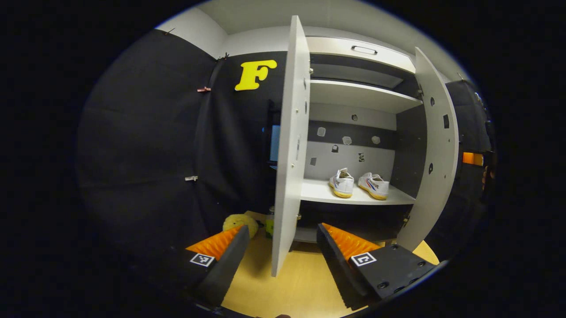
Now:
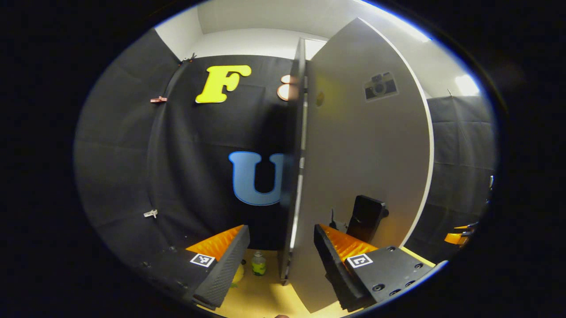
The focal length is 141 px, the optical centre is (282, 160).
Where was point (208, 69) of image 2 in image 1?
[241, 64]
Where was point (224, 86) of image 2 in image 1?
[257, 77]
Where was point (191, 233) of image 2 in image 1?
[224, 198]
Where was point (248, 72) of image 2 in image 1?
[274, 65]
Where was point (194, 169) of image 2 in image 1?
[234, 141]
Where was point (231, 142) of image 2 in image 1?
[265, 121]
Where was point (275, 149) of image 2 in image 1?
hidden
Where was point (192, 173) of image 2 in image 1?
[232, 145]
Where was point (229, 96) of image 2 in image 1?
[261, 84]
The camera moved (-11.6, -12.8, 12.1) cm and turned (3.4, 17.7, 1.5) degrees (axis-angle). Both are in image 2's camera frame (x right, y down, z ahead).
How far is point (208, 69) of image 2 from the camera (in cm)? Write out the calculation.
Same point in image 1: (241, 64)
Lens distortion: too large to triangulate
Depth by eye ≈ 60.0 cm
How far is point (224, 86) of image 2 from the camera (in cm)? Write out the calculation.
Same point in image 1: (257, 77)
Lens distortion: too large to triangulate
Depth by eye ≈ 63.3 cm
